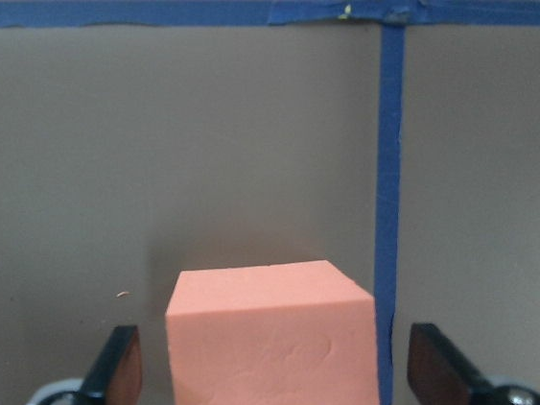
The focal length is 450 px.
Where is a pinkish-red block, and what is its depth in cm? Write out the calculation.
Position in the image: (272, 343)
Opposite edges: (171, 370), (375, 359)
Apparent size = √((375 - 171)² + (370 - 359)²) = 204 px
Physical size ≈ 5.9 cm
Distance = focal length · physical size / apparent size = 450 · 5.9 / 204 = 13.0 cm
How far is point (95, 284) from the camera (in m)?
0.186
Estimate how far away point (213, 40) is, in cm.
17.6
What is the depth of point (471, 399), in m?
0.106
